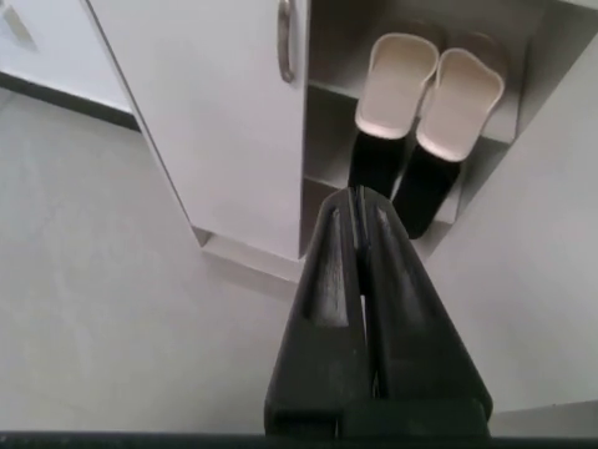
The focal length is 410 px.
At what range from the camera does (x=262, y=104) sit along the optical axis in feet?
1.819

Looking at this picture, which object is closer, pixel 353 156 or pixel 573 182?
pixel 573 182

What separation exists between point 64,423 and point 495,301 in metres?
0.972

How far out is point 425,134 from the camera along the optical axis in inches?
20.29

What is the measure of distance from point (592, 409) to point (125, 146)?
150.5 centimetres

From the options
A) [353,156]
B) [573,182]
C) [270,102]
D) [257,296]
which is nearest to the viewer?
[573,182]

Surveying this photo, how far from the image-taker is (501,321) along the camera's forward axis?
522 mm

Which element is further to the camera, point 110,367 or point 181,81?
point 110,367

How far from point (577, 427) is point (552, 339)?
2.554 ft

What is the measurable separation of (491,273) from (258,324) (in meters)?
0.675

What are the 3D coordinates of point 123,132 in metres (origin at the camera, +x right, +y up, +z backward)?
(-0.554, 0.292, -1.336)

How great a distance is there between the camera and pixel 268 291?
111.6 centimetres

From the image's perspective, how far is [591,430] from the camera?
0.920 m

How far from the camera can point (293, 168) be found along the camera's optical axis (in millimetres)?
659

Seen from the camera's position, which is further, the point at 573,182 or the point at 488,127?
the point at 488,127

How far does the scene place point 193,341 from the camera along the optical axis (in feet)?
3.481

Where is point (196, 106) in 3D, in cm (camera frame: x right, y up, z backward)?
(-14.9, 17.3, -60.9)

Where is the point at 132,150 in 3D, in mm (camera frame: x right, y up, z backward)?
(-516, 232, -1309)

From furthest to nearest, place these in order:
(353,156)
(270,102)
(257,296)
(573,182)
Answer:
(257,296), (353,156), (270,102), (573,182)

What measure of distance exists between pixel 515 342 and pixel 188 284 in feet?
2.780

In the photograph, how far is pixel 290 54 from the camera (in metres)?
0.467

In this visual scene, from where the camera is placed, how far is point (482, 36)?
60.5 cm

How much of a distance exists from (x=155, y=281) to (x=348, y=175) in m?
0.640
